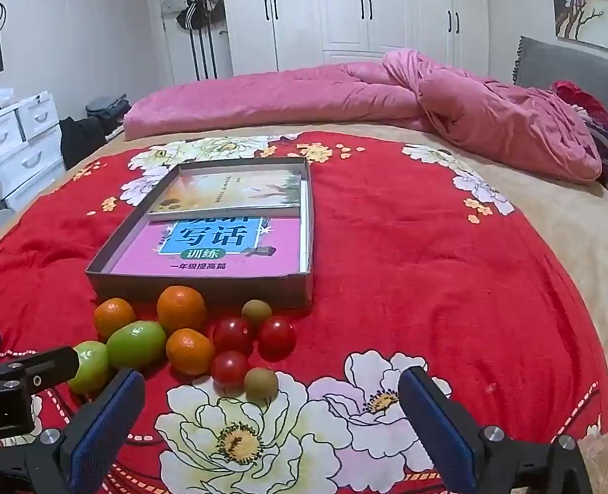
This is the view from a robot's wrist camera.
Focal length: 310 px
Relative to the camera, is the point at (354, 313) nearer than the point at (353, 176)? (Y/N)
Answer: Y
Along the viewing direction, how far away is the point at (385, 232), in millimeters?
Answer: Around 347 millimetres.
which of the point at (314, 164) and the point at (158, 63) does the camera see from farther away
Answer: It's the point at (158, 63).
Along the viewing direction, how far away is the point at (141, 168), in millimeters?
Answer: The depth is 543 millimetres.
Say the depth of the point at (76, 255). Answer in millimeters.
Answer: 342 millimetres.
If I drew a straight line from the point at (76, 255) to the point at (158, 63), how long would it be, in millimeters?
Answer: 3536 millimetres or so.
